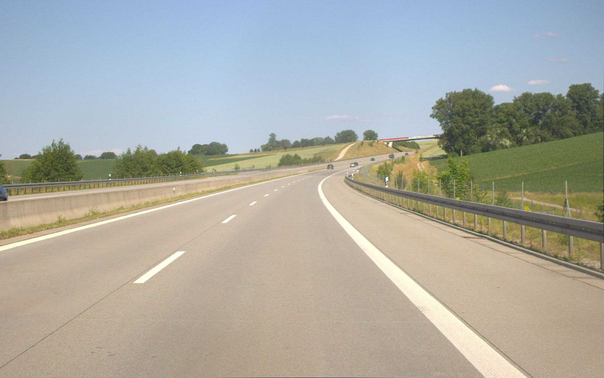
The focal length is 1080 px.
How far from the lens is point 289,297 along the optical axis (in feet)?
43.4

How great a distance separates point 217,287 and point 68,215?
17717 mm

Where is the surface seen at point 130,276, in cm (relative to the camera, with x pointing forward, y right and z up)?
(1567, -247, -132)

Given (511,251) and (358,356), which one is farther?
(511,251)

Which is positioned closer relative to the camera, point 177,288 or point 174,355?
point 174,355

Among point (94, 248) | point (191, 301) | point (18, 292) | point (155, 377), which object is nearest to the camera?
point (155, 377)

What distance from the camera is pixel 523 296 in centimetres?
1354

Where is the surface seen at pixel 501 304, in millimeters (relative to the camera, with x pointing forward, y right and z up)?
(12703, 2378, -1393)

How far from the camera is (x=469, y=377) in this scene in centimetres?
818

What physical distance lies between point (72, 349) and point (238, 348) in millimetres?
1438

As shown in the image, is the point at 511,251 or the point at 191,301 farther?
the point at 511,251

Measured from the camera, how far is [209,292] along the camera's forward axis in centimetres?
1370

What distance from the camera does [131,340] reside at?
32.4ft

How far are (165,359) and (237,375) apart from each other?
970 mm

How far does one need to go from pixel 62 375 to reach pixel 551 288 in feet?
27.2

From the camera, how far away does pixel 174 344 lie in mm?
9600

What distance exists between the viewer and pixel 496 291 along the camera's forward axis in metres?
14.1

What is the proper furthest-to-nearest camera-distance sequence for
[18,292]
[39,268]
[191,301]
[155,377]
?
[39,268] > [18,292] > [191,301] > [155,377]

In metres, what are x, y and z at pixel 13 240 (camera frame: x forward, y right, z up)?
(23.46, -6.25, -1.20)

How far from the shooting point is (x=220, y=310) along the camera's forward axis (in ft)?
39.9

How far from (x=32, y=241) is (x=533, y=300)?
509 inches

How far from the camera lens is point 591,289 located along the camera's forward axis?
14.4 m

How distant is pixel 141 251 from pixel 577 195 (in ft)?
42.2
